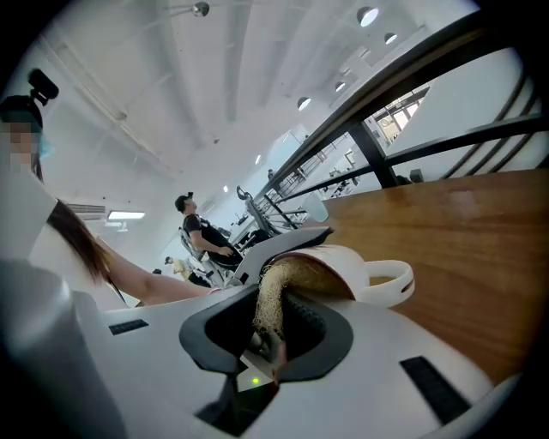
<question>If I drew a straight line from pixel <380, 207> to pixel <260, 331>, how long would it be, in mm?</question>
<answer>Around 417 mm</answer>
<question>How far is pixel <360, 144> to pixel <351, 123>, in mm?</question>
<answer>Around 80 mm</answer>
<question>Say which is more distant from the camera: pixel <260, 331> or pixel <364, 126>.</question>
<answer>Pixel <364, 126></answer>
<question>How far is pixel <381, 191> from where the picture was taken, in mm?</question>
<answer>Around 348 mm</answer>
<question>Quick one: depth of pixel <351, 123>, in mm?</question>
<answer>Around 313 mm</answer>
